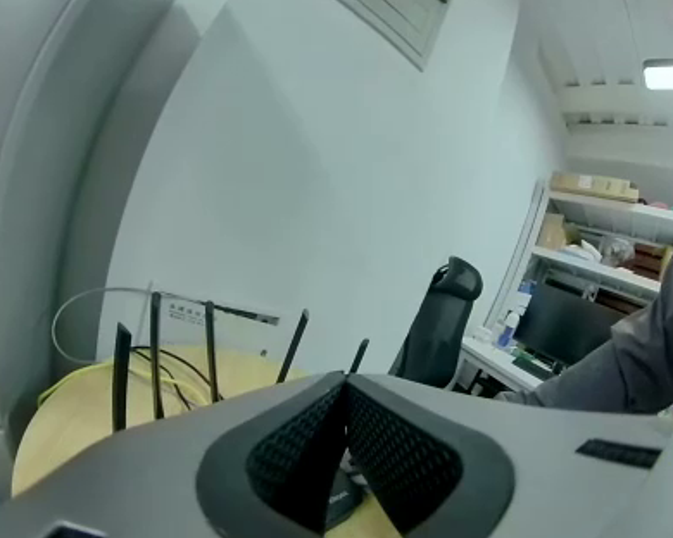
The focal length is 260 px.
The range from the camera to the point at (522,25) is 111.4 cm.
A string stretched from the point at (458,212) to the point at (432,314) would measure 49.7 cm.
Along the camera's viewing axis, the point at (447,338) is 125.2 cm out.
The point at (432,314) is at a depth of 114.9 cm.
For the point at (351,154) versus the point at (556,87), closer to the camera is the point at (351,154).
Out of the point at (458,212) and the point at (235,250), the one further from the camera is the point at (458,212).
The estimated distance from the point at (522,25) to the point at (351,154) is 197.3 cm.
The real-world distance between the point at (447,338) and the point at (235,250) is approximately 112.4 cm.
